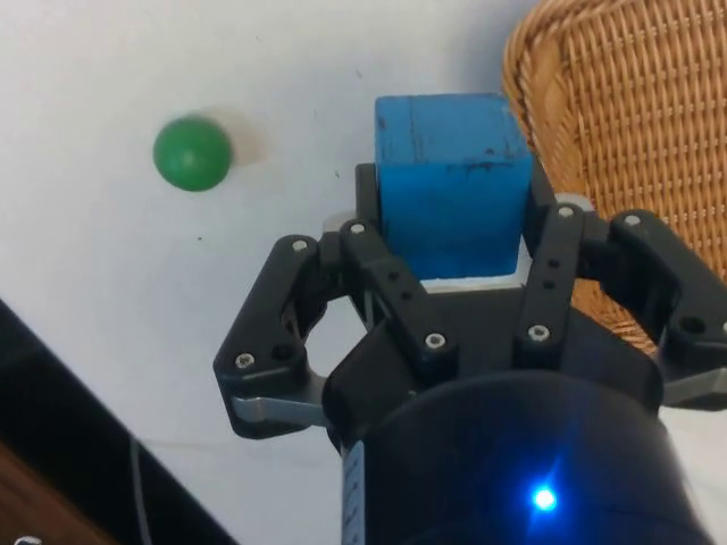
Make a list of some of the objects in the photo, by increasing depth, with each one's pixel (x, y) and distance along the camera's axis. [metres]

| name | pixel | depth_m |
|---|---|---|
| brown wicker basket | [621, 103] | 0.379 |
| green ball | [193, 153] | 0.392 |

